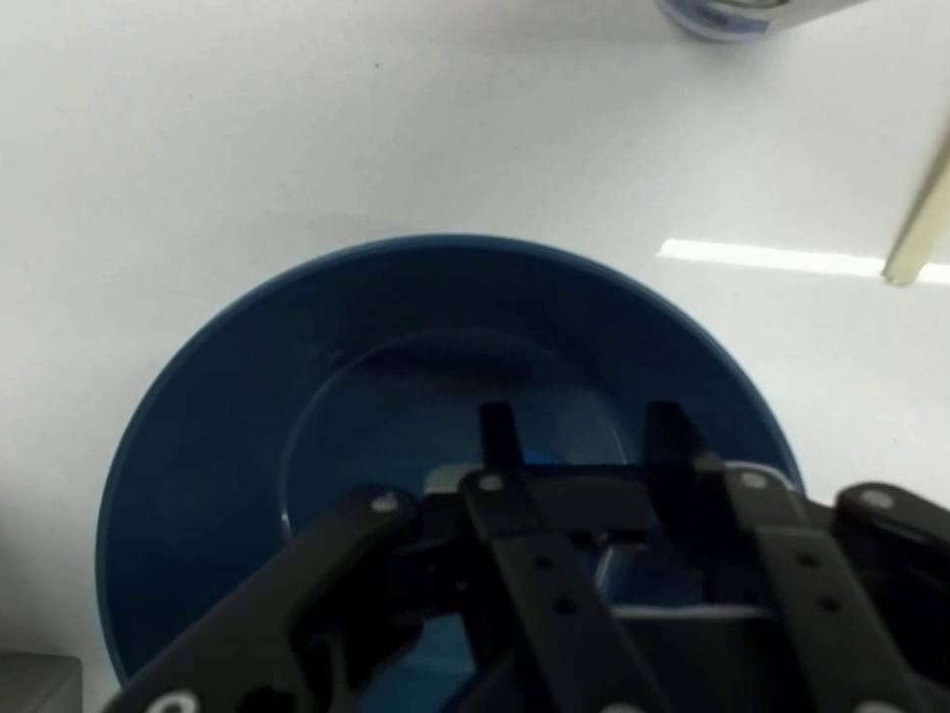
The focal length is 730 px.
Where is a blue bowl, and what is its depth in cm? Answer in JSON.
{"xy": [317, 397], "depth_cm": 23.0}
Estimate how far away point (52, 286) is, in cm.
23.2
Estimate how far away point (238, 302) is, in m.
0.16
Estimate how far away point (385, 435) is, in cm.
23.5
